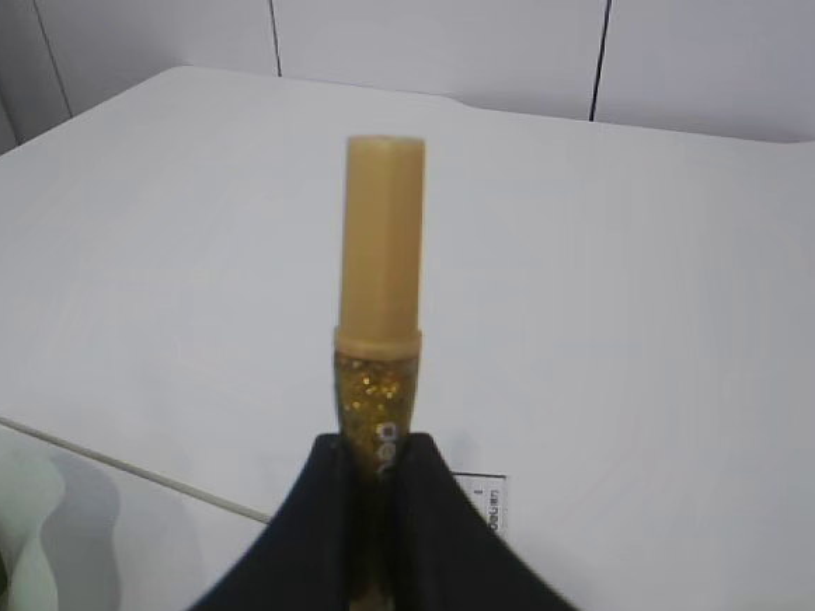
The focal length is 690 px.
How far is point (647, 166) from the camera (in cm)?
66.3
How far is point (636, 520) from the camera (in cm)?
35.2
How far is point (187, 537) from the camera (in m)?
0.361
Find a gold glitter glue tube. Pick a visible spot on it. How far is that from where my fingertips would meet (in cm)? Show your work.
Where the fingertips would meet: pixel (369, 454), depth ≈ 12.1 cm
Gold glitter glue tube: pixel (378, 335), depth ≈ 10.1 cm
Forward = object depth − fingertip depth = 10.1 − 12.1 = -2.0 cm
Right of the fingertips ≈ 0.1 cm
Down from the fingertips ≈ -2.2 cm
Total distance = √(forward² + right² + down²) = √((-2.0)² + 0.1² + (-2.2)²) = 3.0 cm
